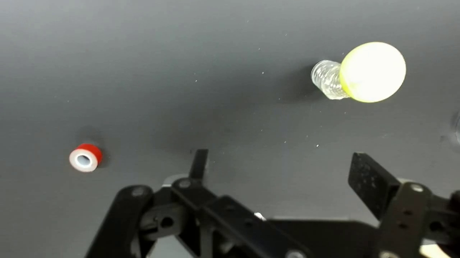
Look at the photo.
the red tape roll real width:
0.050 metres.
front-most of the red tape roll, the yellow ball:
The yellow ball.
